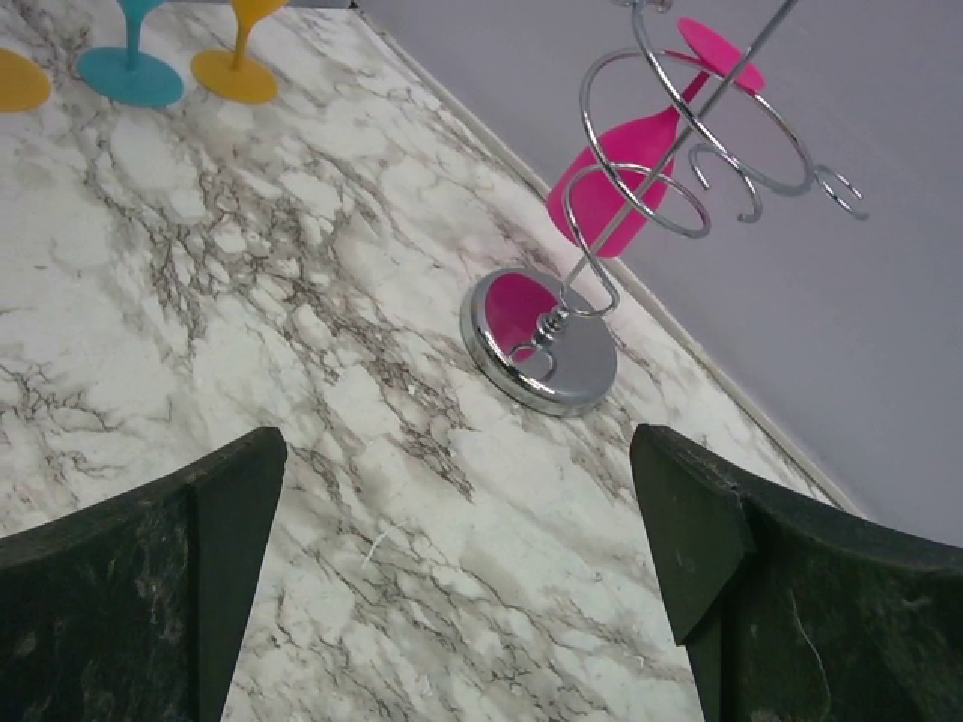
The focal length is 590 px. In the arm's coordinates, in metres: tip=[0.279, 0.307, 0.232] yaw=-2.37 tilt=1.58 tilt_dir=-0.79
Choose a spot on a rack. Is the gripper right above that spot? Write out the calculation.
Rack: pixel (549, 357)
Where the gripper would land: (285, 652)
Offset right in the picture ≈ 0.162 m
Offset up in the picture ≈ 0.235 m
Picture right, in the arm's axes = (cos(yaw), sin(yaw)) = (cos(-2.37), sin(-2.37)) = (-0.717, -0.697)
Picture up, in the arm's axes = (-sin(yaw), cos(yaw)) = (0.697, -0.717)
Move = offset right · picture right + offset up · picture up = 0.162 · (-0.717, -0.697) + 0.235 · (0.697, -0.717) = (0.048, -0.281) m
Goal = tip + move = (0.279, 0.307) + (0.048, -0.281) = (0.327, 0.026) m
Distance to move = √(0.048² + (-0.281)²) = 0.285 m
Lined up (within 0.02 m)? 0.285 ≥ 0.02, so no
